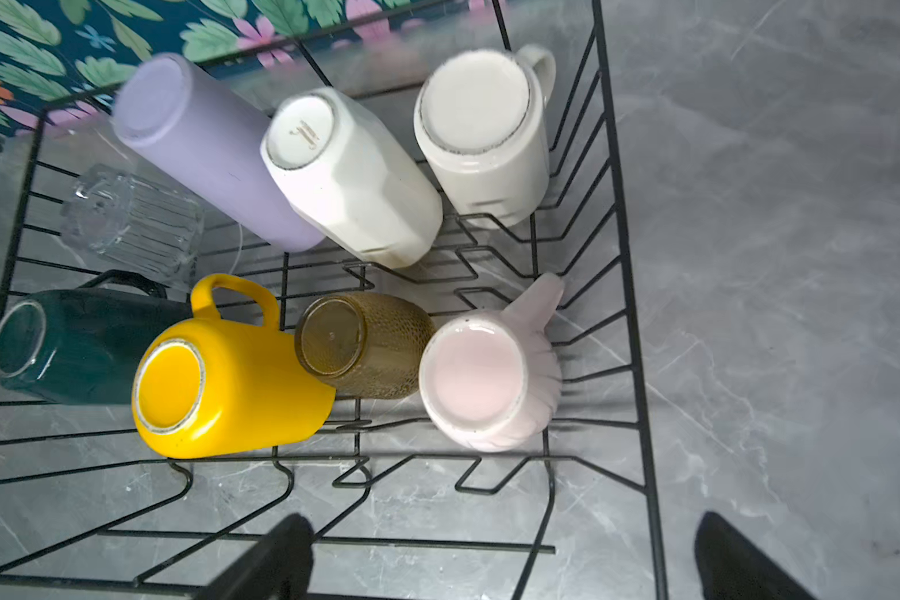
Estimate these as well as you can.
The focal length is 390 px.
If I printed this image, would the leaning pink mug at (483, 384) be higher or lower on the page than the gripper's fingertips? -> higher
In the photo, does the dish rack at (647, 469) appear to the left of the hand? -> no
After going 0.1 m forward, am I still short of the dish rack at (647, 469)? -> no
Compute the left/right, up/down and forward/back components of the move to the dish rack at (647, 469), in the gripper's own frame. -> 68 mm to the right, 46 mm down and 63 mm forward
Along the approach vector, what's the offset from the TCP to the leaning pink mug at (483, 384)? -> 84 mm
